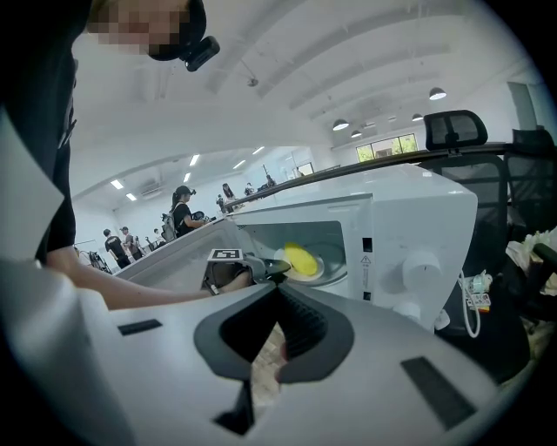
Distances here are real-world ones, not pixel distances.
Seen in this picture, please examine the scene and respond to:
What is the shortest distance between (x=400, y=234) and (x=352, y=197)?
64mm

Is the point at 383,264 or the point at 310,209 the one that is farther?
the point at 310,209

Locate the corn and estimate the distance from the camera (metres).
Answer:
(299, 258), 0.348 metres

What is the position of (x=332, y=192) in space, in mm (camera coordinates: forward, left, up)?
(173, -74, 37)

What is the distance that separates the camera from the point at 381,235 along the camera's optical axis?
113 millimetres

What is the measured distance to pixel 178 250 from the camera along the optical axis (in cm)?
25.1

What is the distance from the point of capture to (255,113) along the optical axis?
2935mm

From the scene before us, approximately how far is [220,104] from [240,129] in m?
0.766

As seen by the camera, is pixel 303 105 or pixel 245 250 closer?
pixel 245 250

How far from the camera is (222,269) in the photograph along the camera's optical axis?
214 mm

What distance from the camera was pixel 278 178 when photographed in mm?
5269

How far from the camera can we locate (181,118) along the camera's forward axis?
1.801 m

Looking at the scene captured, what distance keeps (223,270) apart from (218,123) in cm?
327.4

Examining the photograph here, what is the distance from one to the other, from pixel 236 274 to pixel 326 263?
9.36 inches

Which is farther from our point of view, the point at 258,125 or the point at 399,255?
the point at 258,125

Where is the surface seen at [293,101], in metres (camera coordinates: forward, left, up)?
(3.289, -0.448, 3.701)

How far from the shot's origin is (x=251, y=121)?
2882mm

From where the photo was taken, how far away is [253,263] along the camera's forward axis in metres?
0.230
